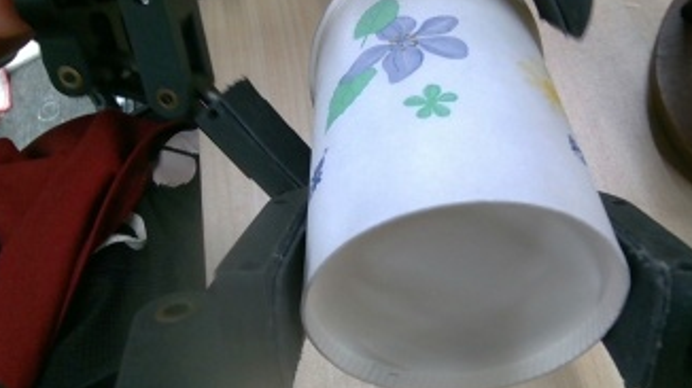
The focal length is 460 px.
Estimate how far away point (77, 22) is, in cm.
10.0
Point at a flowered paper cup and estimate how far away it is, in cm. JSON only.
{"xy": [453, 183], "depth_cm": 5.6}
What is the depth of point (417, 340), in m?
0.07
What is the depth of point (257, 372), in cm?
6.5
